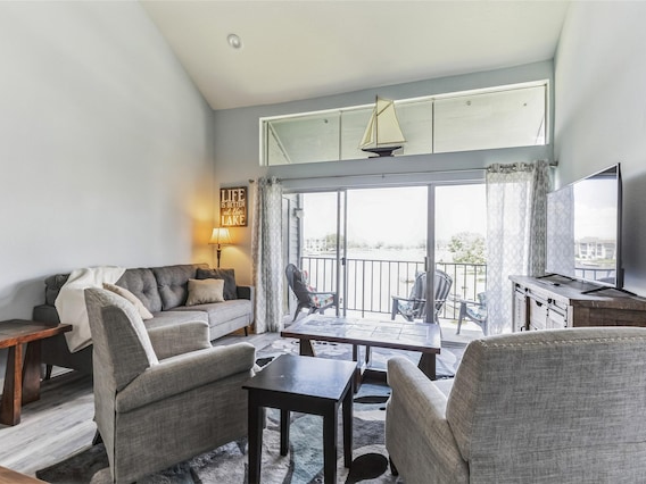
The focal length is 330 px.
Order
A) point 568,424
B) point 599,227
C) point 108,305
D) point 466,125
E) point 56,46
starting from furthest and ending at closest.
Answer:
point 466,125 → point 56,46 → point 599,227 → point 108,305 → point 568,424

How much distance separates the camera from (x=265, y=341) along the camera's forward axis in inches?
154

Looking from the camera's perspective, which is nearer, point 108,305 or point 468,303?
point 108,305

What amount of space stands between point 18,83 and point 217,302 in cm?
259

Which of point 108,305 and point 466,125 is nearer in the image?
point 108,305

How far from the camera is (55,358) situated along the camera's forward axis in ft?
8.78

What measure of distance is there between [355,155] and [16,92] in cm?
328

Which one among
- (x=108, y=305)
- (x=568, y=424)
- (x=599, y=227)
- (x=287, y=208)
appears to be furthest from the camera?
(x=287, y=208)

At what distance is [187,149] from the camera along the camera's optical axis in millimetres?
4414

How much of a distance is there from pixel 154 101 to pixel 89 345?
2846 millimetres

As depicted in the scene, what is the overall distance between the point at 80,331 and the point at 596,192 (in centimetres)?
371

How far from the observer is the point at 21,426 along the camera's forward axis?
81.6 inches

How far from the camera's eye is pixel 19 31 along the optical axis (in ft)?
8.70

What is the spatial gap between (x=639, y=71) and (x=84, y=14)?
4.41 m

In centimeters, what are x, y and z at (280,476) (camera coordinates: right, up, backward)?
(-21, -114, -160)

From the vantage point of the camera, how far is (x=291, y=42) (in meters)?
3.72

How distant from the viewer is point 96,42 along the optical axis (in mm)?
3268

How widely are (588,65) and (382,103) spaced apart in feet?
5.24

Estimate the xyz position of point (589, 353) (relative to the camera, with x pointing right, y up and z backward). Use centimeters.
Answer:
(70, -29, -85)

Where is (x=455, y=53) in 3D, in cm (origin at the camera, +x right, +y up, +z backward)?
(143, 203, -352)

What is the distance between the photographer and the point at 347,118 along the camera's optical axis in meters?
4.30

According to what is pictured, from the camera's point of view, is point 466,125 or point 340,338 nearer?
point 340,338

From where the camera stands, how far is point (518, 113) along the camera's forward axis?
12.1 feet
